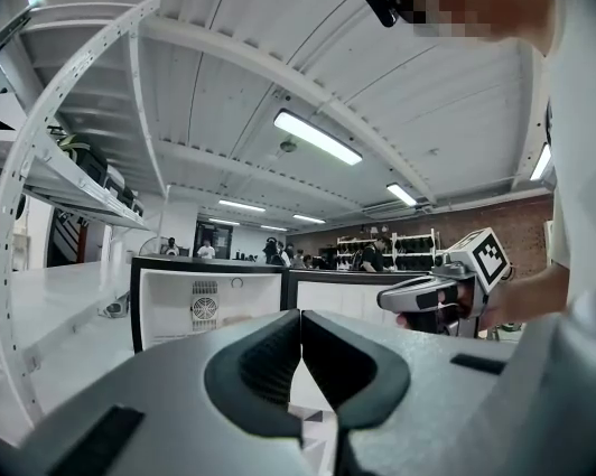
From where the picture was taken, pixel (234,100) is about 146 centimeters away.
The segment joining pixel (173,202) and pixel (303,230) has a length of 383 centimeters.
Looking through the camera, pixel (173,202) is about 407 centimeters away.
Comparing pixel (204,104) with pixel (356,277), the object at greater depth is pixel (204,104).
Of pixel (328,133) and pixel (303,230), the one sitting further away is pixel (303,230).
